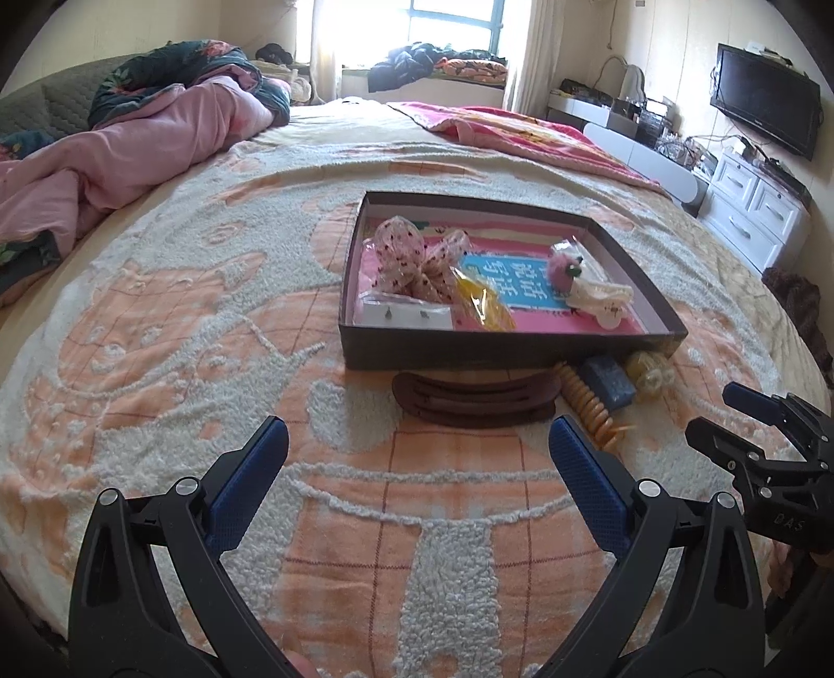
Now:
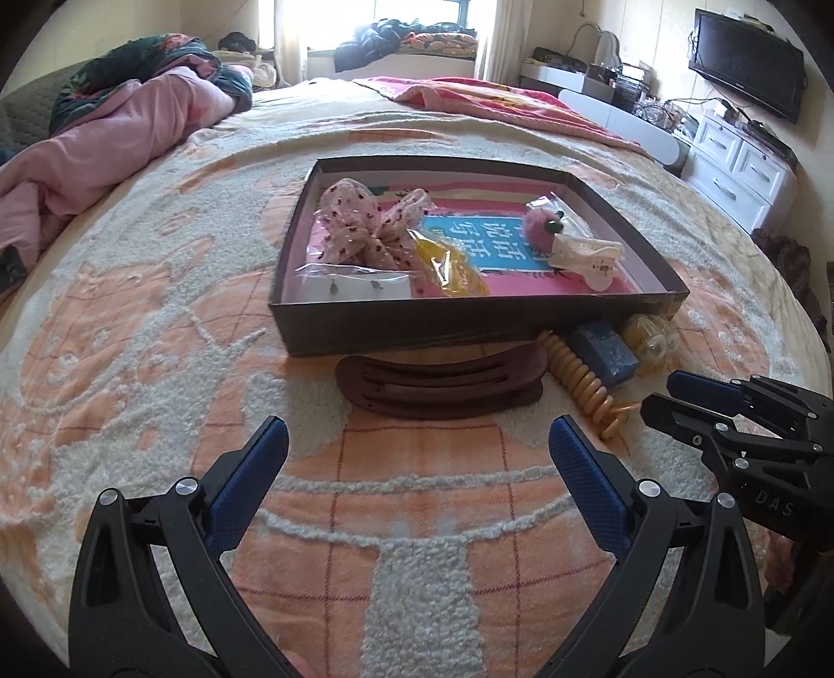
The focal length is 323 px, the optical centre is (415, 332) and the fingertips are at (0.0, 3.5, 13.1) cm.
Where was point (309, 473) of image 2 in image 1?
[366, 464]
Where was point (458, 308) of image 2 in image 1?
[492, 339]
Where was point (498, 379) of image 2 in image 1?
[520, 399]
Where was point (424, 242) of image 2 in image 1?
[464, 281]
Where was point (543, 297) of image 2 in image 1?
[561, 334]
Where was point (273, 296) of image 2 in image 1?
[341, 317]
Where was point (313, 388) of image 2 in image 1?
[368, 396]
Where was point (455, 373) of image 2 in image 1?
[486, 392]
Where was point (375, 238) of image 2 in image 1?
[421, 272]
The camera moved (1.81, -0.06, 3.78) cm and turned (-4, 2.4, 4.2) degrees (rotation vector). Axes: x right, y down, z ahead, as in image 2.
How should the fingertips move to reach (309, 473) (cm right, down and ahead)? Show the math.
In image 1: (366, 464)
Lens distortion: too large to triangulate
Depth: about 12.6 cm
Right of the camera: about -4.6 cm
Down from the camera: about 6.2 cm
Offset = (right, down, depth) - fingertips = (-4.6, 6.2, 12.6) - (0.0, 3.5, 13.1) = (-4.6, 2.7, -0.5) cm
Between the fingers? no
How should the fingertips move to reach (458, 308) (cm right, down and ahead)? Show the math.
In image 1: (492, 339)
Lens distortion: too large to triangulate
Depth: about 16.1 cm
Right of the camera = (x - centre x) * depth / focal length = (458 - 415) * 16.1 / 323 = 2.1 cm
Down from the camera = (y - centre y) * depth / focal length = (308 - 332) * 16.1 / 323 = -1.2 cm
Offset = (right, down, depth) - fingertips = (2.1, -1.2, 16.1) - (0.0, 3.5, 13.1) = (2.1, -4.7, 3.0) cm
Between the fingers? no
